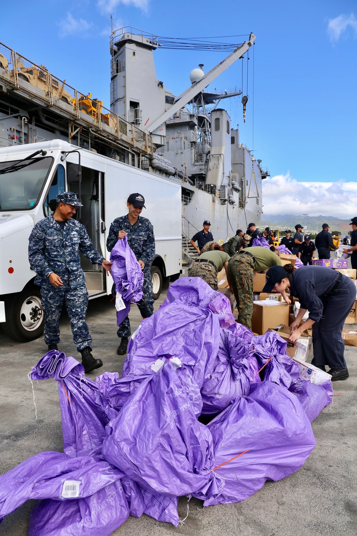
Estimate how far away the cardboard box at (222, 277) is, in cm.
587.9
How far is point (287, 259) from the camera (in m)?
7.48
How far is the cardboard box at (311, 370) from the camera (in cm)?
294.3
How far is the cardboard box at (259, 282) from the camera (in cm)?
585.2
